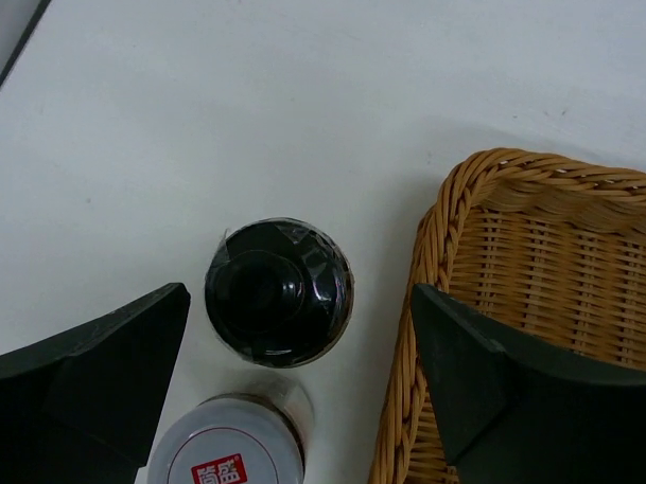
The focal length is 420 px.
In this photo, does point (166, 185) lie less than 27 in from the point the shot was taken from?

yes

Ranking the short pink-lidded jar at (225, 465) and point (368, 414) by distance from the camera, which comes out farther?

point (368, 414)

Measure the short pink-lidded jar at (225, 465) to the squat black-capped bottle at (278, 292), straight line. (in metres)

about 0.080 m

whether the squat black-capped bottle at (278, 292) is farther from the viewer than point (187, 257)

no

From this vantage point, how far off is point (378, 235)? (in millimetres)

about 268 mm

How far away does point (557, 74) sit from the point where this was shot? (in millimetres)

about 282 mm

